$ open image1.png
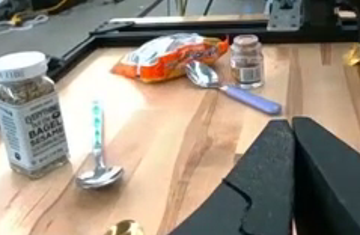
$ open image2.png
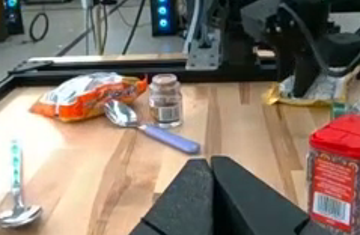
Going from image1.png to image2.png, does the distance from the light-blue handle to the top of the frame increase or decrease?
increase
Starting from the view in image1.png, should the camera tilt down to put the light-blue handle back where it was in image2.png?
no
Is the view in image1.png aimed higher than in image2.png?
no
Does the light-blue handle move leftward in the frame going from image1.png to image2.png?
yes
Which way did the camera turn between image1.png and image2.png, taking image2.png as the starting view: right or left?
left
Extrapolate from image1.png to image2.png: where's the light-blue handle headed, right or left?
left
